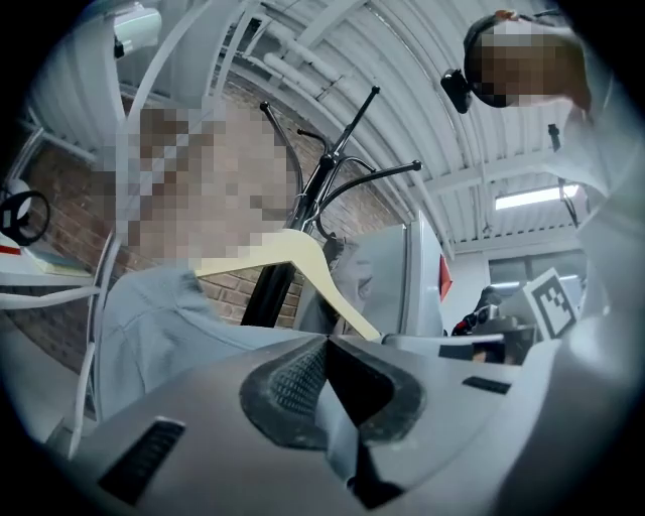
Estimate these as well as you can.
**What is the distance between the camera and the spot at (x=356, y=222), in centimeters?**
The depth is 121.9 centimeters.

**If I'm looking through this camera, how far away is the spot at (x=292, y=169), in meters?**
Its depth is about 0.280 meters.

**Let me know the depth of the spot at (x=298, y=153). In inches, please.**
Roughly 35.7 inches.

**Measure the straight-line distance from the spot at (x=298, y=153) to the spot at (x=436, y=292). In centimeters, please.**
Estimated: 110.8 centimeters.

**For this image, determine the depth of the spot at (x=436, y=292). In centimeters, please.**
43.6 centimeters from the camera.

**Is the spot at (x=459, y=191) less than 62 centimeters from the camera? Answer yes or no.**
No

